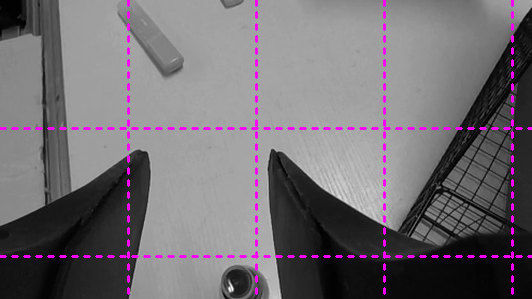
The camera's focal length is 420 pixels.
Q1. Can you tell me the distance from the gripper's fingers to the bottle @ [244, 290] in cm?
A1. 11.0cm

